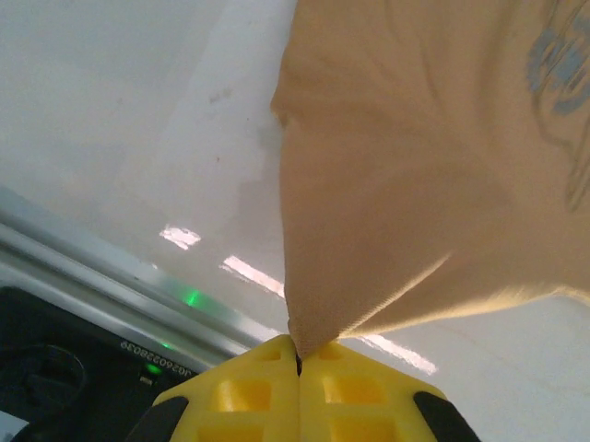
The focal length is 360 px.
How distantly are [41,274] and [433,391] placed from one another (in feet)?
0.729

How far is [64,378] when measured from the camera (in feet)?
0.694

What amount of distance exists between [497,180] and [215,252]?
158mm

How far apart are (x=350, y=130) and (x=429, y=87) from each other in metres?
0.045

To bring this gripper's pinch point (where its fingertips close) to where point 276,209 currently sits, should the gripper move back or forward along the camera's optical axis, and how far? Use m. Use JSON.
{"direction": "forward", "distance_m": 0.106}

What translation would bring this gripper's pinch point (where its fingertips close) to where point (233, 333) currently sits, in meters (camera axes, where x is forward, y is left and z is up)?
(0.127, 0.039, -0.034)

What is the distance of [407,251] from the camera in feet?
0.624

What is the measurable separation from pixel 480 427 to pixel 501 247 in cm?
12.7

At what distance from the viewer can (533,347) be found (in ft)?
0.732

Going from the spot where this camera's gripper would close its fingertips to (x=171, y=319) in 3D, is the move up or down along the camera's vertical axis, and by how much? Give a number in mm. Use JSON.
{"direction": "down", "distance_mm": 25}

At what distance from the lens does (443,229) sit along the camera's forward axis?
0.193 m

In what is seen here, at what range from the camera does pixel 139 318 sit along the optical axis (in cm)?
21.7

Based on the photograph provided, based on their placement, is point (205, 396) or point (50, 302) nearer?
point (205, 396)

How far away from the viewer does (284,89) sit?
183 millimetres

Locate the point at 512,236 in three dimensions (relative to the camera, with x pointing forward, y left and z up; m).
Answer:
(0.198, -0.119, -0.009)

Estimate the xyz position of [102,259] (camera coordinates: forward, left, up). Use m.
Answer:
(0.204, 0.109, -0.022)

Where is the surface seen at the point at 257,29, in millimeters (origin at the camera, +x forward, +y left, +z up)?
(179, 19, 95)

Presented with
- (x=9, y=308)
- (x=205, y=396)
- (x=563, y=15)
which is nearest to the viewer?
(x=205, y=396)

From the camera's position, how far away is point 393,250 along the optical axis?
18.8cm

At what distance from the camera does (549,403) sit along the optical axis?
23.3 centimetres

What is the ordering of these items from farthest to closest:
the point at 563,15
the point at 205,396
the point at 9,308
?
the point at 9,308 > the point at 563,15 > the point at 205,396

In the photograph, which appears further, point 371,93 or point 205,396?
point 371,93

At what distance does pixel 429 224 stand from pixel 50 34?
214 mm

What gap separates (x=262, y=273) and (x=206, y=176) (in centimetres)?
6.2

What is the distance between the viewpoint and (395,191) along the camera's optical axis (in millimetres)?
188

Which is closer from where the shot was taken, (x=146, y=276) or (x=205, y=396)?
(x=205, y=396)

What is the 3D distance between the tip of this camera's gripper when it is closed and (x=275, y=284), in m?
0.115
